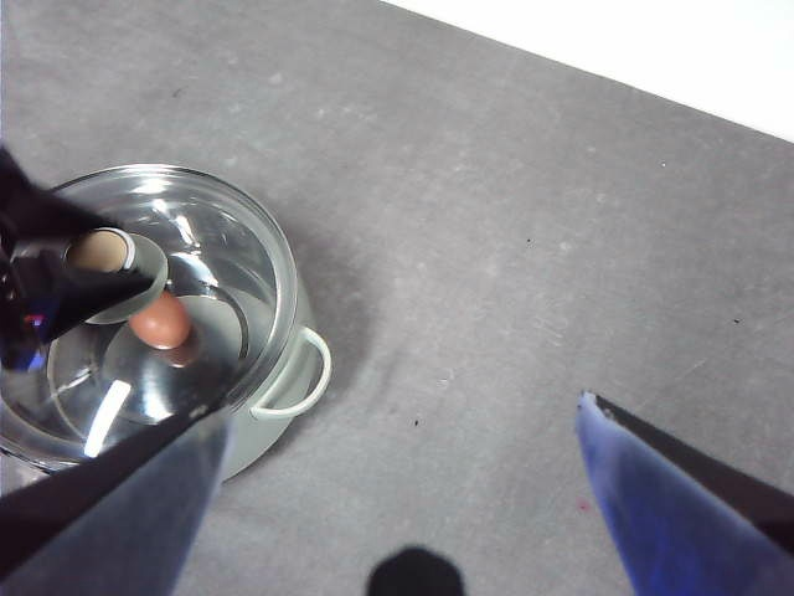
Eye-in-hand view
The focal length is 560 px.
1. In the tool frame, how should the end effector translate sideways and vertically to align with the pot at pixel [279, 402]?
left: 4 in / down: 6 in
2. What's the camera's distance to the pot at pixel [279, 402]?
16 in
